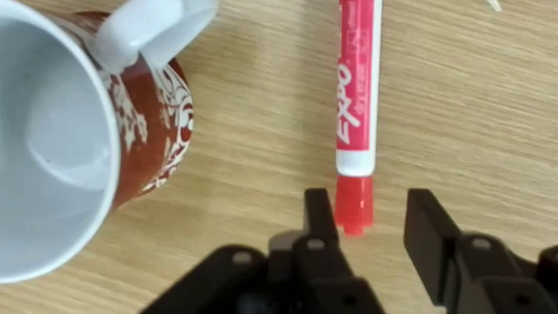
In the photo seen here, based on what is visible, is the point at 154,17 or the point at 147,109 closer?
the point at 154,17

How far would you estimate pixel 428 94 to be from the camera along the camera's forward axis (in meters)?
0.224

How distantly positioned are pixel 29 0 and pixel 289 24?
120 mm

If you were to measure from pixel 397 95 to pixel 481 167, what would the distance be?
5.1 centimetres

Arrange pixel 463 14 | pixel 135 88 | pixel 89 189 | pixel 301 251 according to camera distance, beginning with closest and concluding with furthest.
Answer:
1. pixel 301 251
2. pixel 135 88
3. pixel 463 14
4. pixel 89 189

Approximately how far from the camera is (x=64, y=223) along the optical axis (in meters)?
0.201

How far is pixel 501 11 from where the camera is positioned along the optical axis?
8.42 inches

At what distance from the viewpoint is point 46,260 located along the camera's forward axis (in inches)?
6.36

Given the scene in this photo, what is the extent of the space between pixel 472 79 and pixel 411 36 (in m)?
0.033

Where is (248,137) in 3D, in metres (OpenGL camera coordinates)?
(-0.014, 0.009, -0.235)

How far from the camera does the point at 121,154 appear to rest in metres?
0.151

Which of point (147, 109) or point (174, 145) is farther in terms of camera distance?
point (174, 145)

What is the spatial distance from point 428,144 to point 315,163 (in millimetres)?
52

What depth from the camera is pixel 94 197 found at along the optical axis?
23.4 centimetres

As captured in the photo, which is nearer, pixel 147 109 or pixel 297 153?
pixel 147 109

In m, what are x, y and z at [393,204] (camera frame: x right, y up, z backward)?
(0.054, -0.023, -0.237)

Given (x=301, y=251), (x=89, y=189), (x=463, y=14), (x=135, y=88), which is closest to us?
(x=301, y=251)

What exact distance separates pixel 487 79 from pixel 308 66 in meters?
0.079

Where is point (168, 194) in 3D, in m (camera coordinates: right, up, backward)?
(-0.054, -0.018, -0.245)

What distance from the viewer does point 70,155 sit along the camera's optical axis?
240 mm

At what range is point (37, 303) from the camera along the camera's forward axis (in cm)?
26.5

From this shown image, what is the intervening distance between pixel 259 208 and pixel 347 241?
0.045 m

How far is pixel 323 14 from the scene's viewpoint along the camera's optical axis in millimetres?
221
